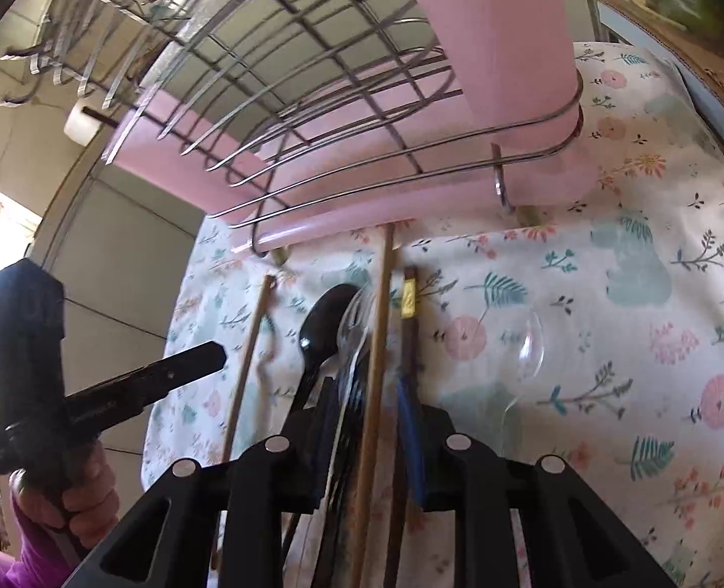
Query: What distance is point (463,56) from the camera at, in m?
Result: 0.085 m
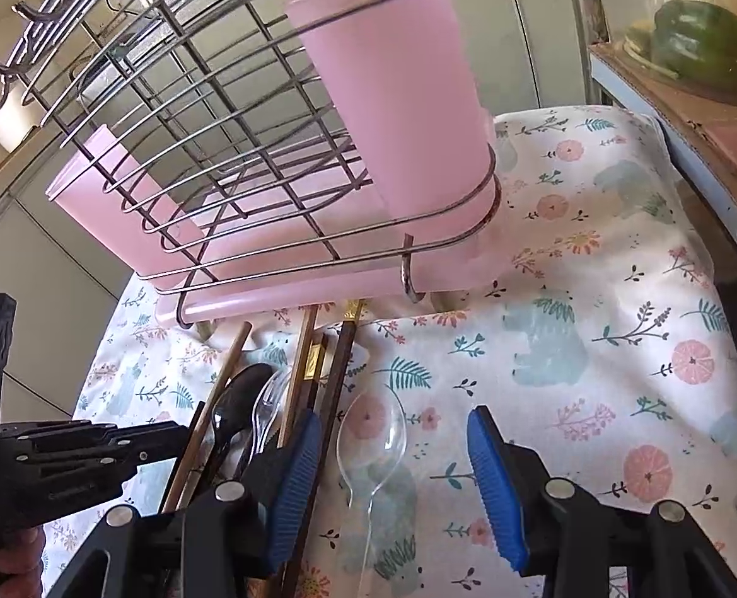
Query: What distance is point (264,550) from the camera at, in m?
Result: 0.062 m
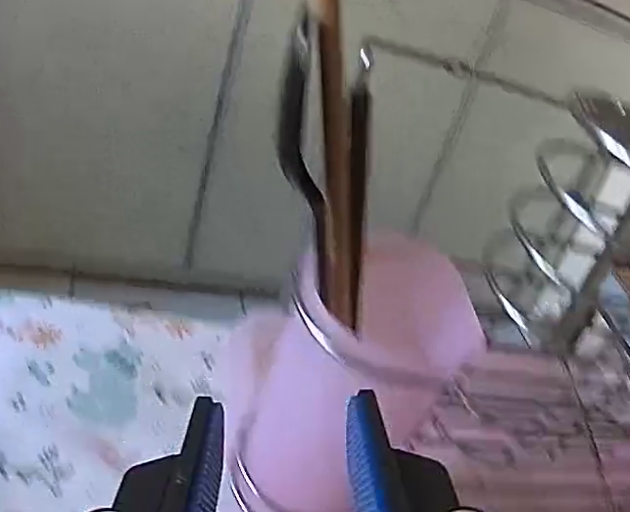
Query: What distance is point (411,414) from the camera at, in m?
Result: 0.195 m
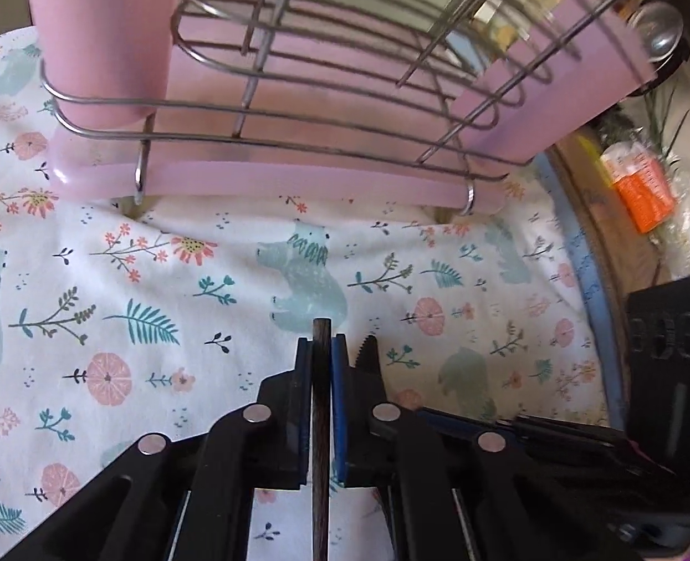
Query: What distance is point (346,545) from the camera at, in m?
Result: 0.125 m
